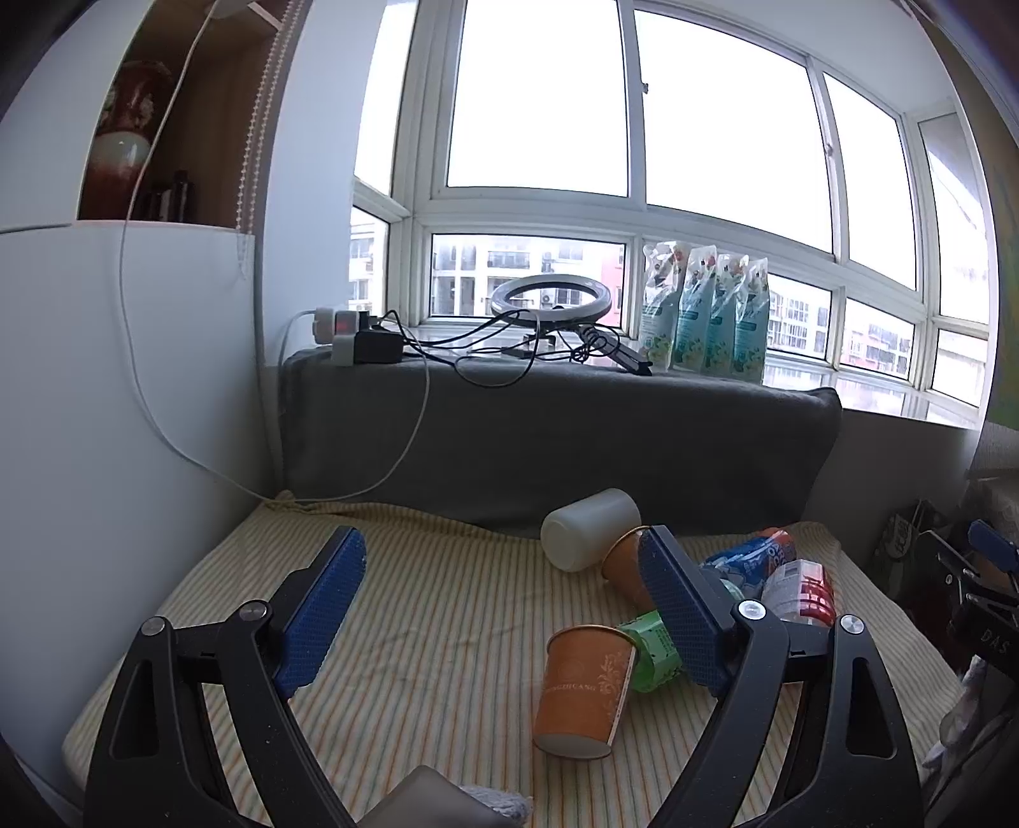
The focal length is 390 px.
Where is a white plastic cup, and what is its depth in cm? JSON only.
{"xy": [578, 533], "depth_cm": 38.0}
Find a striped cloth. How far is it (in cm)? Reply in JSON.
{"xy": [433, 665], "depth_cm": 27.9}
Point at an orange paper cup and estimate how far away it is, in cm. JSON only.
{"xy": [589, 665], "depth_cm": 21.9}
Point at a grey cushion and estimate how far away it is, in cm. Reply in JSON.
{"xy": [709, 455], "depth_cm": 48.0}
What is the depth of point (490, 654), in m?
0.296
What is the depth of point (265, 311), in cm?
49.3
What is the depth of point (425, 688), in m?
0.255
